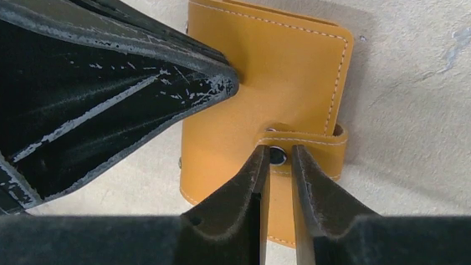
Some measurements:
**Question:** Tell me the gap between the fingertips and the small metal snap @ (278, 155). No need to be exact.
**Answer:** roughly 4 millimeters

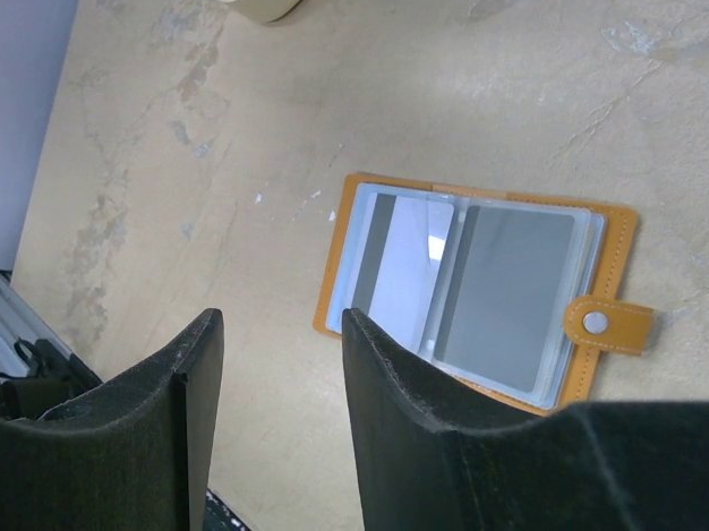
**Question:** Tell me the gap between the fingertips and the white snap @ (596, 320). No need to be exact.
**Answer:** roughly 139 millimeters

